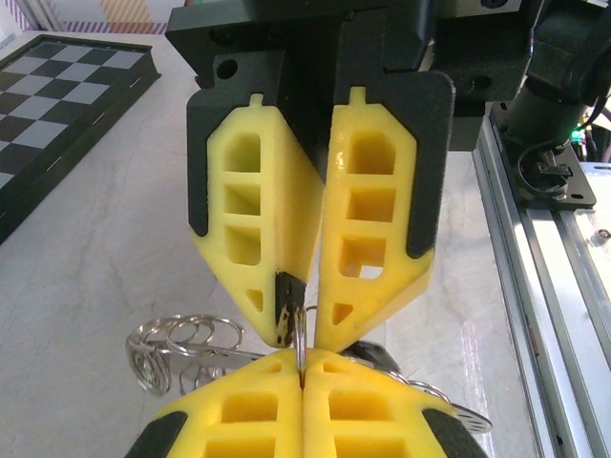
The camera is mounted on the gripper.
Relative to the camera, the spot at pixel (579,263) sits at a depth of 31 cm.
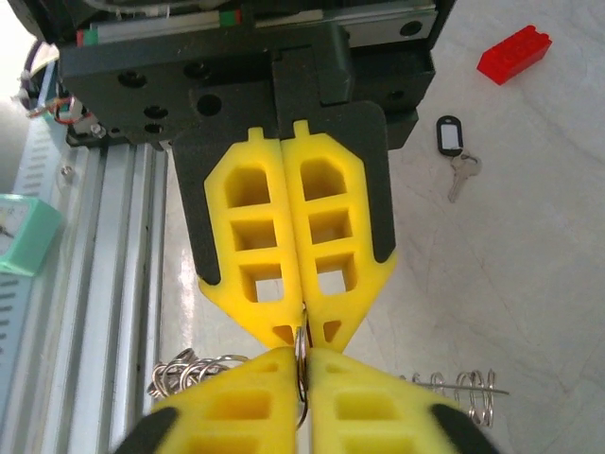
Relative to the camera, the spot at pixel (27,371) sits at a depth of 28 cm.
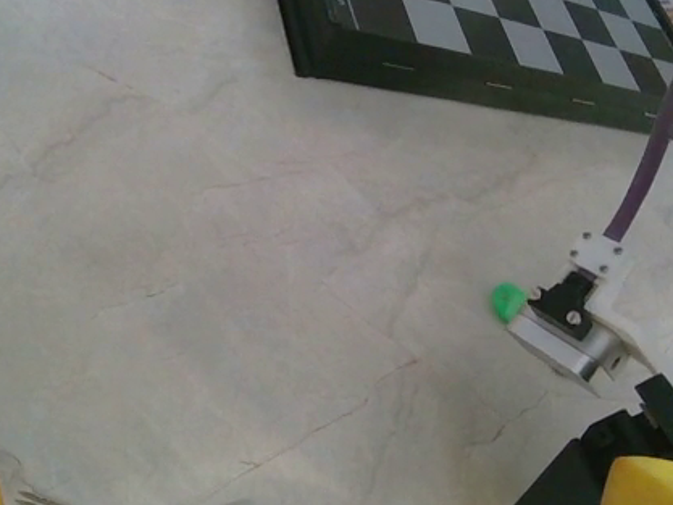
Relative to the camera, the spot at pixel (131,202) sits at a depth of 27 cm.
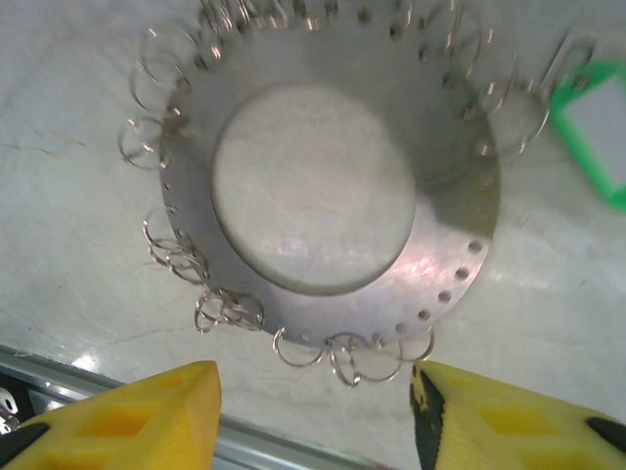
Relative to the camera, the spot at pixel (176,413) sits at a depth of 7 cm.
